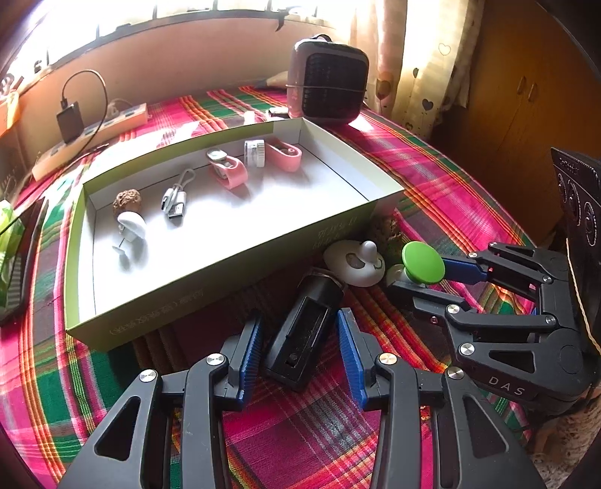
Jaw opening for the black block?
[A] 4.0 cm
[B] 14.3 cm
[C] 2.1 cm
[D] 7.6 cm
C
